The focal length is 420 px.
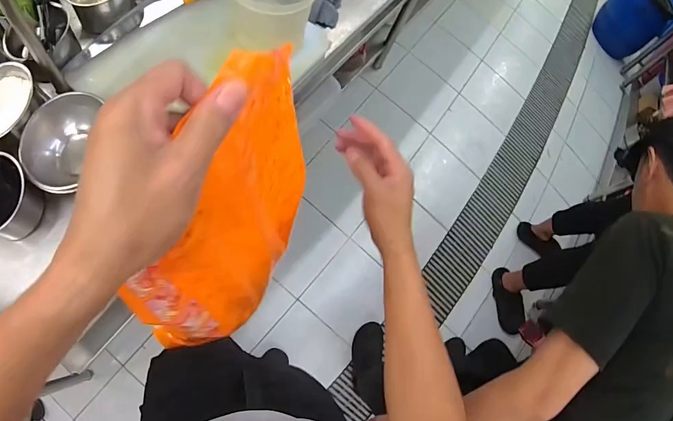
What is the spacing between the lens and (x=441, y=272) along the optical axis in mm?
1682

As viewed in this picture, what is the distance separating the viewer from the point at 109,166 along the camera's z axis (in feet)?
0.582

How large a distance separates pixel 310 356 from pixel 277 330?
157 mm

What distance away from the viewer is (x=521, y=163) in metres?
1.938

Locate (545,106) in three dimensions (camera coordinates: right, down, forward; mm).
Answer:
(1195, -579, 2095)

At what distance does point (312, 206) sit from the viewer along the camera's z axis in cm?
150.1

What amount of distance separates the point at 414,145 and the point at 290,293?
33.36 inches

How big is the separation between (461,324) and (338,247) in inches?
23.21

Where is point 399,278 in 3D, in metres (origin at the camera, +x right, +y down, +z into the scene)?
(0.073, 0.075, 0.465)

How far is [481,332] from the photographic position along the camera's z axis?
1.615 m

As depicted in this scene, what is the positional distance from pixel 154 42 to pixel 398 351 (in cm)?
67.6

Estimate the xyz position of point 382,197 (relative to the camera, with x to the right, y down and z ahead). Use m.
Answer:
(0.052, -0.015, 0.470)

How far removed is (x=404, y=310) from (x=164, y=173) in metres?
0.340

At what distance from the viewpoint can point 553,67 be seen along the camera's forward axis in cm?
221.4

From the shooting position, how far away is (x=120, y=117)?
0.588 ft

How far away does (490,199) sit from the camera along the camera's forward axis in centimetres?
183.6

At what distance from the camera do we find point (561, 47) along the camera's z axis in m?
2.267
